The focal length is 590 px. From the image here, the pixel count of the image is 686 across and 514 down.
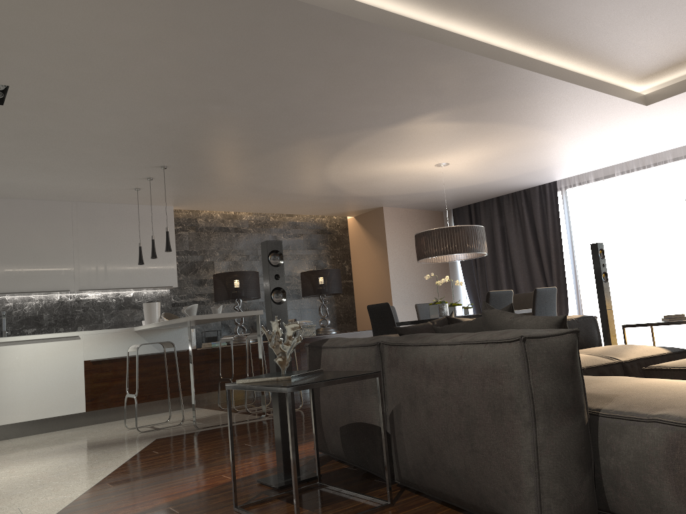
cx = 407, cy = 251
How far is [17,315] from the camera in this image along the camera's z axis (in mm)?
6536

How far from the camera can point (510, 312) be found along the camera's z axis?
100 inches

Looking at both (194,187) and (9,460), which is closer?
(9,460)

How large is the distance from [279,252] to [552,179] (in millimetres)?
5692

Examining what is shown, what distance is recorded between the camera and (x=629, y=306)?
7947 mm

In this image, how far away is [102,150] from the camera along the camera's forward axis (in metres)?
5.15

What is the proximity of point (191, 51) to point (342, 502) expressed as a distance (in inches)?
106

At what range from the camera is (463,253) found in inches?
247

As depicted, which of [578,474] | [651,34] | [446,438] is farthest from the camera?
[651,34]

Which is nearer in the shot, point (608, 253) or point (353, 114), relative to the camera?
point (353, 114)

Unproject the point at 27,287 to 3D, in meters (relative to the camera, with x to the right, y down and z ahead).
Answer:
(-4.10, 0.39, 6.36)

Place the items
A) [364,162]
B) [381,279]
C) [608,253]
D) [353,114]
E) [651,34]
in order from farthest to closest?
1. [381,279]
2. [608,253]
3. [364,162]
4. [353,114]
5. [651,34]

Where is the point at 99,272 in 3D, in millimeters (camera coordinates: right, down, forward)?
(-3573, 243, 6829)

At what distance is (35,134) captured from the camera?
4.63 meters

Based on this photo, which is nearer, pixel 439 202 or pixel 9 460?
pixel 9 460

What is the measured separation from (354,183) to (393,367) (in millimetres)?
4801

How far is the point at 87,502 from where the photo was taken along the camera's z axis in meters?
3.04

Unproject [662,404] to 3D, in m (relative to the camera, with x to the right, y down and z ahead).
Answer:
(0.85, 0.51, 1.96)

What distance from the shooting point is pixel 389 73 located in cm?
416

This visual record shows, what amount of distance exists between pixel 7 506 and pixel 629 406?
3.19 meters

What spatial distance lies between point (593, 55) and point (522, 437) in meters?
3.63

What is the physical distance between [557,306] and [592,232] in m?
1.18

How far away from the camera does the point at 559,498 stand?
1891mm
